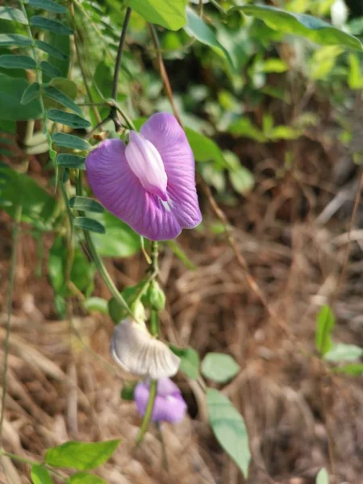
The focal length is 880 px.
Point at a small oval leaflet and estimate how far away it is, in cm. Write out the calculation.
Location: (68, 118)
Opposite edges: (47, 112), (90, 125)
Span in pixels = √((90 - 47)² + (125 - 112)²) = 45 px
True span ≈ 1.2 cm
Distance = focal length · true span / span in pixels = 880 · 1.2 / 45 = 23.5 cm
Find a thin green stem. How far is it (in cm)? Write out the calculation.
Location: (98, 259)
Opposite edges: (79, 170), (132, 317)
Span in pixels = √((132 - 79)² + (317 - 170)²) = 156 px
True span ≈ 4.4 cm
Distance = focal length · true span / span in pixels = 880 · 4.4 / 156 = 24.8 cm
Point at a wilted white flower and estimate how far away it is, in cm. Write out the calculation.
Location: (142, 352)
Opposite edges: (114, 331), (174, 374)
Span in pixels = √((174 - 114)² + (374 - 331)²) = 74 px
True span ≈ 2.3 cm
Distance = focal length · true span / span in pixels = 880 · 2.3 / 74 = 27.4 cm
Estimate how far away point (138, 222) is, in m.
0.23
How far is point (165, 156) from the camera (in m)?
0.24
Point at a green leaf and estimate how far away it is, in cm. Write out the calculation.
Location: (228, 428)
Opposite edges: (210, 388), (247, 475)
Span in pixels = √((247 - 210)² + (475 - 388)²) = 95 px
True span ≈ 3.3 cm
Distance = focal length · true span / span in pixels = 880 · 3.3 / 95 = 30.6 cm
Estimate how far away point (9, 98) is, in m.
0.27
